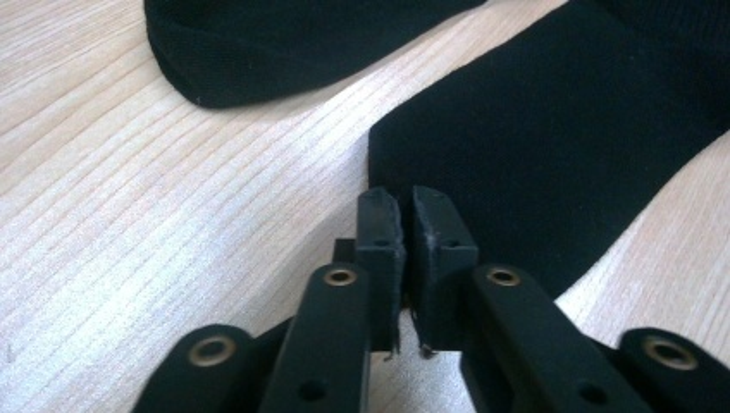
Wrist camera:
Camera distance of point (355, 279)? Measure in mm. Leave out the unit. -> 71
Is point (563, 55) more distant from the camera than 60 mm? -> yes
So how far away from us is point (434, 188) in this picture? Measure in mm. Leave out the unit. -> 107
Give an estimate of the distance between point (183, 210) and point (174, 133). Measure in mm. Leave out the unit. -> 28
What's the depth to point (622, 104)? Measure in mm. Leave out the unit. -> 136
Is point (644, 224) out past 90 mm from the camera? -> yes
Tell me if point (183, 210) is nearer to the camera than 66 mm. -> no
